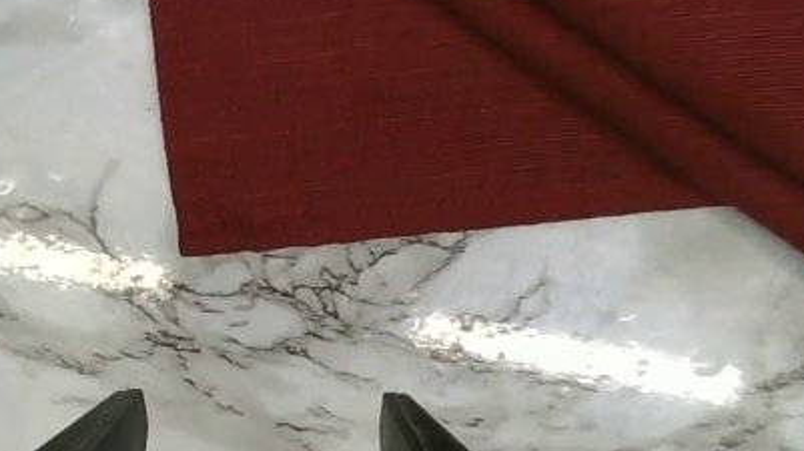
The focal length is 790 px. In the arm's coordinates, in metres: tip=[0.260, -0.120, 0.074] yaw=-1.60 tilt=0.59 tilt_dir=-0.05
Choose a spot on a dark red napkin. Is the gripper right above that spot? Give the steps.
Dark red napkin: pixel (452, 27)
Going straight down, the gripper lands at: (266, 320)
Offset right in the picture ≈ 0.045 m
Offset up in the picture ≈ 0.073 m
Picture right, in the arm's axes = (cos(yaw), sin(yaw)) = (cos(-1.60), sin(-1.60)) = (-0.029, -1.000)
Picture up, in the arm's axes = (-sin(yaw), cos(yaw)) = (1.000, -0.029)
Move = offset right × picture right + offset up × picture up = 0.045 × (-0.029, -1.000) + 0.073 × (1.000, -0.029) = (0.072, -0.047) m
Target = tip + move = (0.260, -0.120) + (0.072, -0.047) = (0.332, -0.167) m
Length of the move = √(0.072² + (-0.047)²) = 0.086 m
Lined up (within 0.02 m)? 0.086 ≥ 0.02, so no
